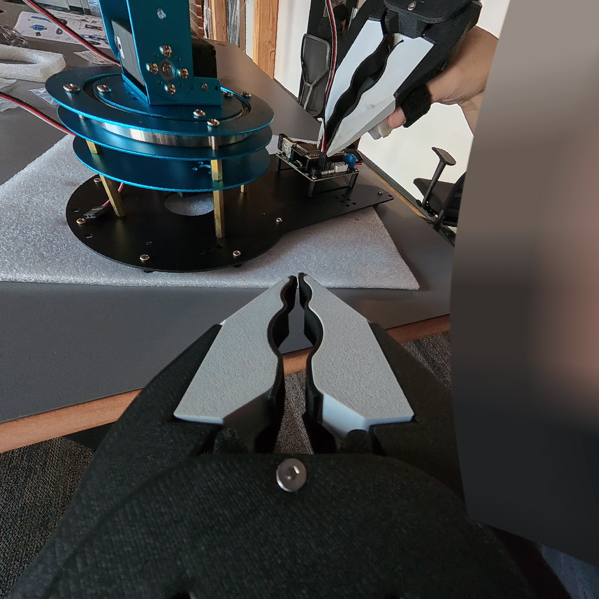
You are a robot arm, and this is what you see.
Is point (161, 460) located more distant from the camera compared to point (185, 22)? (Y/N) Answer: N
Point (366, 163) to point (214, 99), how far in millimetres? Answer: About 3652 mm.
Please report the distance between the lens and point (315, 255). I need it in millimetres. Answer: Estimated at 198 mm.
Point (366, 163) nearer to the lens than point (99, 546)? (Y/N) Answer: N
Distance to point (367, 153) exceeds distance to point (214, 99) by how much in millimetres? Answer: Just about 3108 mm.
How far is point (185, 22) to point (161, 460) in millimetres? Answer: Straight line: 175 mm.
